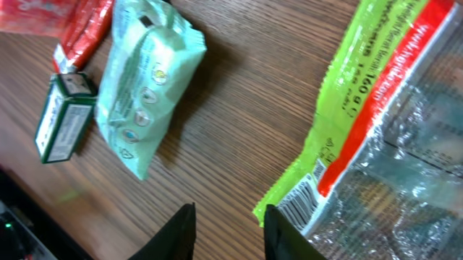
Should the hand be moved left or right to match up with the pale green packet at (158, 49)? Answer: Left, that's it.
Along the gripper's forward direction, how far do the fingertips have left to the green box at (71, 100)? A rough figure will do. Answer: Still 11 centimetres.
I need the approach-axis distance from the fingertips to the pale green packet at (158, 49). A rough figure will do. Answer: Estimated 6 centimetres.
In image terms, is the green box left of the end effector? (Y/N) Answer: Y
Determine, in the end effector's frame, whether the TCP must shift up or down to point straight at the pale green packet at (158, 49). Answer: The gripper should go up.
